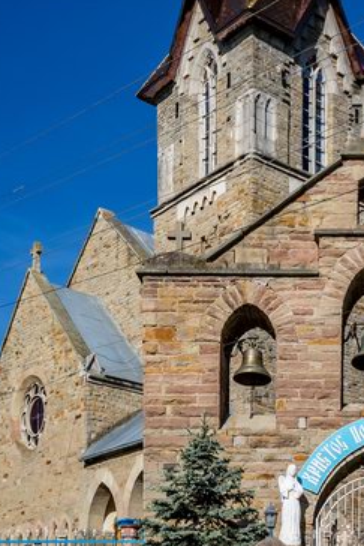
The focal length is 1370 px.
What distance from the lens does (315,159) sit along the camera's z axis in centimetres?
3996

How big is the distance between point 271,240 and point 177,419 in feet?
10.1

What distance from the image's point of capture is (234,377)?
1970 centimetres

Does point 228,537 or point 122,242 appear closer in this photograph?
point 228,537

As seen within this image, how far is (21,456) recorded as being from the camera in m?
36.5

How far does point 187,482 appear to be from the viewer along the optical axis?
19.2 metres

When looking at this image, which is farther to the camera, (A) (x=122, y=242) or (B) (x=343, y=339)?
(A) (x=122, y=242)

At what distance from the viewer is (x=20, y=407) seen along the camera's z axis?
36714mm

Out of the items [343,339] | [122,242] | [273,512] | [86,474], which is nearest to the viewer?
[273,512]

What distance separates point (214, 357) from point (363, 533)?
453 centimetres

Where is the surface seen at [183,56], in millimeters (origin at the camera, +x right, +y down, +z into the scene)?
(46, -6737, 42544)

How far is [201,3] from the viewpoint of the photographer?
41.5 meters

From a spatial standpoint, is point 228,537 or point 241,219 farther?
point 241,219

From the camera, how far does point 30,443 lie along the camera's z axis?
36464 millimetres

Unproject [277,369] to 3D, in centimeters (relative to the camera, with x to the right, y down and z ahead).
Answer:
(143, 144, 2045)

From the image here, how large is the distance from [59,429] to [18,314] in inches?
163

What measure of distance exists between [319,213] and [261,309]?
5.86ft

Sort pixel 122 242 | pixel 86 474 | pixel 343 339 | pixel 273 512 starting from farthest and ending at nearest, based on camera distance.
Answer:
pixel 122 242, pixel 86 474, pixel 343 339, pixel 273 512

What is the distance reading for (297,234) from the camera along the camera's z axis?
21.0 metres

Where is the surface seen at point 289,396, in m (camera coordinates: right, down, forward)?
(1.60, 1.83, 20.26)

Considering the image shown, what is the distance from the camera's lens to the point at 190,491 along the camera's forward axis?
62.9 ft

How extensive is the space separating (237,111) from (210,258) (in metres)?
18.6

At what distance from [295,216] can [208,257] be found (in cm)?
149
